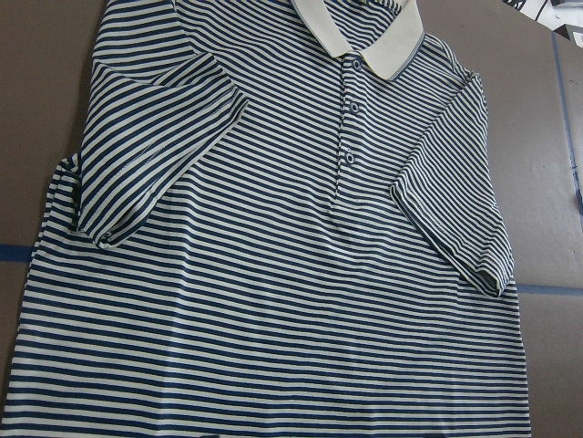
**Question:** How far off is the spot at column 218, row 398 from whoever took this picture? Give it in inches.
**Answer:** Approximately 11.3 in

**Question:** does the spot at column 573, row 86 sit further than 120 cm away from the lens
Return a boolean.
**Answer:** False

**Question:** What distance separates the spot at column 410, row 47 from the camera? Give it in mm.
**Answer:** Approximately 451 mm

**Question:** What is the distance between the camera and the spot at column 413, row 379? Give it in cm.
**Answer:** Approximately 37.2 cm

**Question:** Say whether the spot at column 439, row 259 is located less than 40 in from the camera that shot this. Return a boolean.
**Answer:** True

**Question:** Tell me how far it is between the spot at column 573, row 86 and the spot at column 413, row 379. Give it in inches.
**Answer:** Approximately 21.6 in

